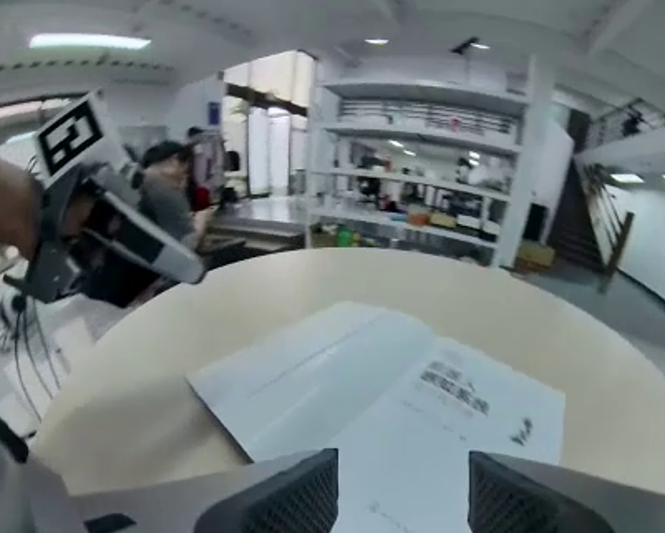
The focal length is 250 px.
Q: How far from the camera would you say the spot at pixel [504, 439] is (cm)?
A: about 14.6 centimetres
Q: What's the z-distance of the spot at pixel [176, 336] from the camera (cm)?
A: about 33.6 centimetres
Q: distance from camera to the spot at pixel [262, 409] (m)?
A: about 0.208 metres
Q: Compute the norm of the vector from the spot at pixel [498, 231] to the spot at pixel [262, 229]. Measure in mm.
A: about 2967 millimetres
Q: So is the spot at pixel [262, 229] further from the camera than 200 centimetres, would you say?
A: yes
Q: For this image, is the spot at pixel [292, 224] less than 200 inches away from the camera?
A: yes
